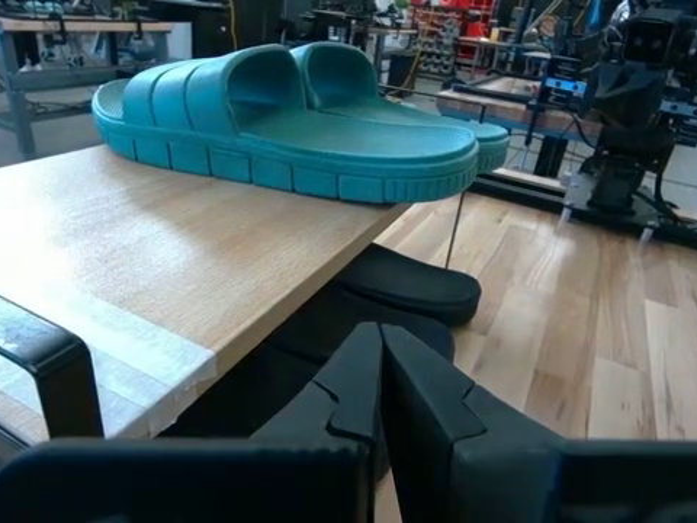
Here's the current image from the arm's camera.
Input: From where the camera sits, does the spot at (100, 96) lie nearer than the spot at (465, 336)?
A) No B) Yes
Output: B) Yes
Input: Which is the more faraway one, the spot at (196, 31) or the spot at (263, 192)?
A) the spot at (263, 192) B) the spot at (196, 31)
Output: B) the spot at (196, 31)
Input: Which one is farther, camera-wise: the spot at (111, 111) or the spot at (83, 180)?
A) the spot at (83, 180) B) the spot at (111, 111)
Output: B) the spot at (111, 111)
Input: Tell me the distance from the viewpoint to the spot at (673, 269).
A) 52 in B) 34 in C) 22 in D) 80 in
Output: C) 22 in
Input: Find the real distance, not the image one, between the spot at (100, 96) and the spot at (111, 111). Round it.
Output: 1 in
